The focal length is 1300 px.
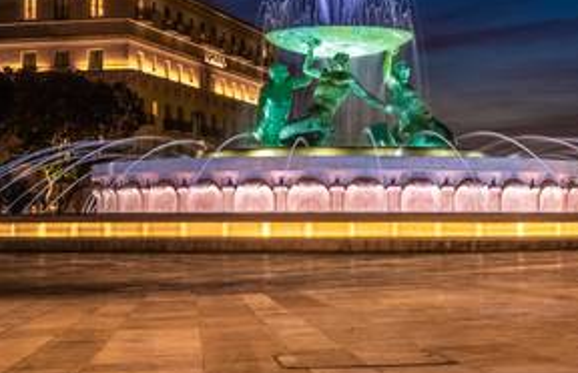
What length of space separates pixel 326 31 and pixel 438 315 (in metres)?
31.6

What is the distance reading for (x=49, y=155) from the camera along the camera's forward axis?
218 ft

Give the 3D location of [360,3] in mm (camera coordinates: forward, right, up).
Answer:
(55568, 3052, 7864)

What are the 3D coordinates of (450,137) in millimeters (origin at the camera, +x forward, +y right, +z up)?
(47926, 5947, 1811)

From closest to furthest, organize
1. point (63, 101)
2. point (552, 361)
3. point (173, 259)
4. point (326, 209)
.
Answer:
point (552, 361), point (173, 259), point (326, 209), point (63, 101)

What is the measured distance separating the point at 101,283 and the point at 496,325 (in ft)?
34.6

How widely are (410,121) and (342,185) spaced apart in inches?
250

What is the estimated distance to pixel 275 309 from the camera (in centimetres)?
1724

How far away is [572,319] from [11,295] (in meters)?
9.59

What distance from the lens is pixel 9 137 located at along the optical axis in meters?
70.2

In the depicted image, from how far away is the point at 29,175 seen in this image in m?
68.8

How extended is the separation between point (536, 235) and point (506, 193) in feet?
25.5

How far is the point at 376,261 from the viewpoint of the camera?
96.5 feet

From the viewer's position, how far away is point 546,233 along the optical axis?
35.3 m

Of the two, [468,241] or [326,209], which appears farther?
[326,209]

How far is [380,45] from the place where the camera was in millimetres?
48265

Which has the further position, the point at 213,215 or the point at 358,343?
the point at 213,215

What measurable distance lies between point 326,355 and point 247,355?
0.75m

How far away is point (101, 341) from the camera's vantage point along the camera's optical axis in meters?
13.6

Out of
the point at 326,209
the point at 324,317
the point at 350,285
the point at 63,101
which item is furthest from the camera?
the point at 63,101

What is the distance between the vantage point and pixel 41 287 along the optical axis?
22705mm

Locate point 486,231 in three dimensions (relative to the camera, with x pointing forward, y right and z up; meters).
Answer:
(34.36, 5.20, -1.19)

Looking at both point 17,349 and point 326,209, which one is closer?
point 17,349
